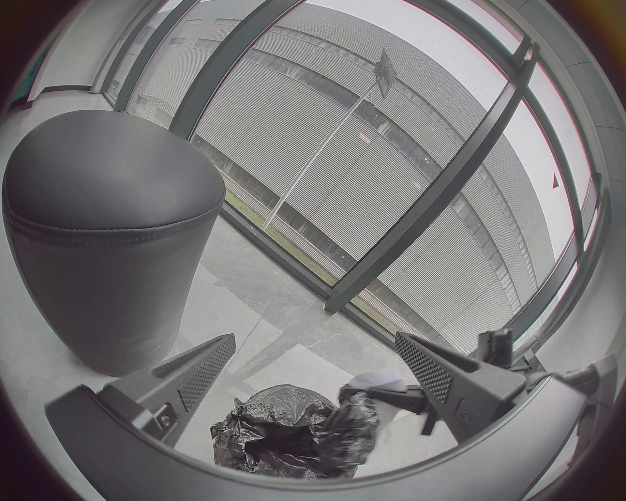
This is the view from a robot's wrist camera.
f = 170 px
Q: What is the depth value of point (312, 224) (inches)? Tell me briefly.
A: In camera coordinates, point (312, 224) has a depth of 37.1 inches.
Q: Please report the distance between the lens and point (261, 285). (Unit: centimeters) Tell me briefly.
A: The distance from the camera to point (261, 285) is 75.4 centimeters.
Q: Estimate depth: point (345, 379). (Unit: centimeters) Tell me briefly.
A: In this image, the depth of point (345, 379) is roughly 61.5 centimeters.
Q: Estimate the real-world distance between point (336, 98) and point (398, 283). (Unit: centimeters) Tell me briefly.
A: Measured in 3D, the distance from point (336, 98) to point (398, 283) is 108.4 centimeters.
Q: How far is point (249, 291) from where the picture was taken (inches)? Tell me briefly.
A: The camera sees point (249, 291) at a depth of 26.7 inches.
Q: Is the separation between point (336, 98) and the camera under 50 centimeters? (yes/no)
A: No.
